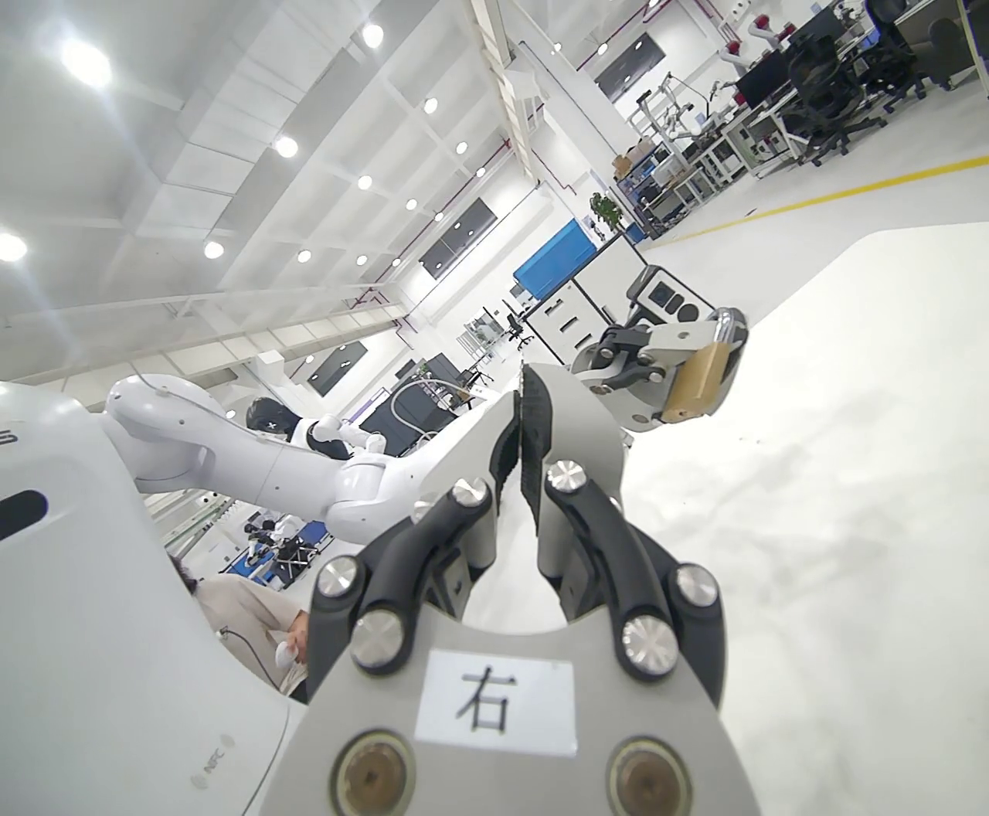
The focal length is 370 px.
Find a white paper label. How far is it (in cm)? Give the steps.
Pixel: (479, 701)
Endpoints: (422, 695), (574, 710)
Apparent span = √((574 - 422)² + (710 - 695)²) = 153 px
Physical span ≈ 2.2 cm
Depth = focal length × physical span / apparent span = 370 × 2.2 / 153 = 5.3 cm
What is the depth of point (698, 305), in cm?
29.7
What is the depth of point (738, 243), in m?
3.332
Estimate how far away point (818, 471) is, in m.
0.301
